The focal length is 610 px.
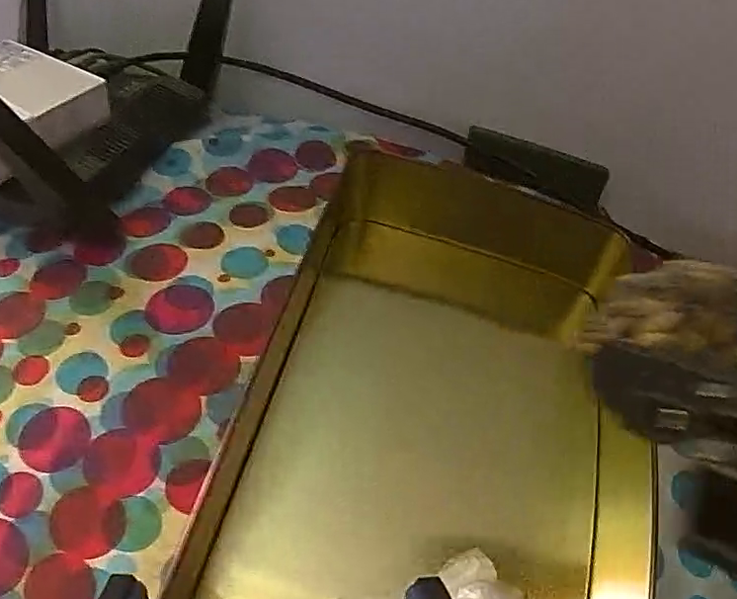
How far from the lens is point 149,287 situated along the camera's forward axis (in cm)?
29.5

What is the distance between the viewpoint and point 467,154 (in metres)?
0.41

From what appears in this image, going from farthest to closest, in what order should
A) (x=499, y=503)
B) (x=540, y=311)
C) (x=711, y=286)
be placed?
(x=540, y=311)
(x=499, y=503)
(x=711, y=286)

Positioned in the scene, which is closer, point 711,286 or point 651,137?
point 711,286

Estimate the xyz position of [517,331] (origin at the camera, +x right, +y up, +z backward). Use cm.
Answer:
(7.7, -1.5, -30.8)

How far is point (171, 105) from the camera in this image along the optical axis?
1.192 ft

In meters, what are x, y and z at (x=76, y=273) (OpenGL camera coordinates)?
(-0.152, 0.019, -0.294)

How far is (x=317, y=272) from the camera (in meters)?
0.30

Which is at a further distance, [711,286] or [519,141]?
[519,141]

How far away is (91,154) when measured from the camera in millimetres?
311

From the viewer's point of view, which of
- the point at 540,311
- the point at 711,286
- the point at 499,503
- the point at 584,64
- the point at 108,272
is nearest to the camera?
the point at 711,286

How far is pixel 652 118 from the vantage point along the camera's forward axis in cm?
36.2

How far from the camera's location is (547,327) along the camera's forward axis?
1.032 ft

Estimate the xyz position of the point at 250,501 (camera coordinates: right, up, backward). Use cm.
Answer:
(-4.5, -7.8, -22.2)

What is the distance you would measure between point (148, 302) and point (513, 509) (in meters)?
0.20

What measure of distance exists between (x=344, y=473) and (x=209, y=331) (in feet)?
0.32

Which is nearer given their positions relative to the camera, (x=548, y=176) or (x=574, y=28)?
(x=574, y=28)

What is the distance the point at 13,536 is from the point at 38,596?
28 millimetres

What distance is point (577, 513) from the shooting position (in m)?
0.24

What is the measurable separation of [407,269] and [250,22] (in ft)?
0.69

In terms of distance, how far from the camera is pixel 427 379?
27.8cm

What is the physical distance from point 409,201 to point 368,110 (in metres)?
0.12

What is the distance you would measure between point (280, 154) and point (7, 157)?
0.598 feet
